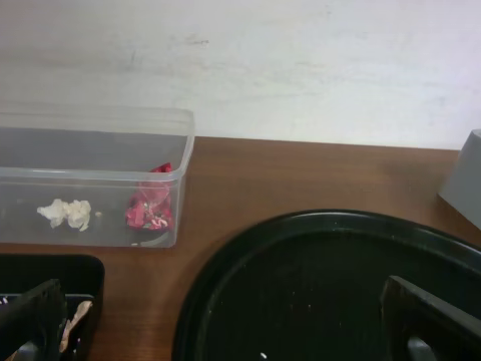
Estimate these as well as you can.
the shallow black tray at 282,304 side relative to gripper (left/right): Right.
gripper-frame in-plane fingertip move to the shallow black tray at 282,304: 5.1 centimetres right; 16.0 centimetres down.
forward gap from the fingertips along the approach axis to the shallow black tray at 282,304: 14.6 centimetres.
